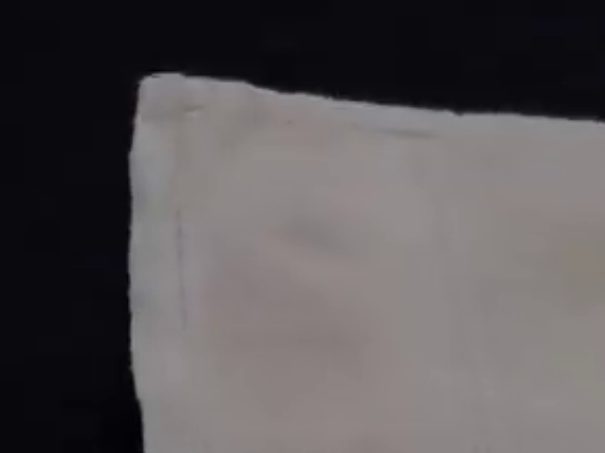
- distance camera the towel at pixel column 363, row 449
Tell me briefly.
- Depth: 26.8 centimeters.
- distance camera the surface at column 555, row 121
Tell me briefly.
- Depth: 35.2 centimeters.
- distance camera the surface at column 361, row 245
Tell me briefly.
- Depth: 30.4 centimeters.
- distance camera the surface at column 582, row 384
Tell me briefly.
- Depth: 29.7 centimeters.
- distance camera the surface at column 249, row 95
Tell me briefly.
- Depth: 32.3 centimeters.
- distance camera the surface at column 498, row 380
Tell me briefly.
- Depth: 29.1 centimeters.
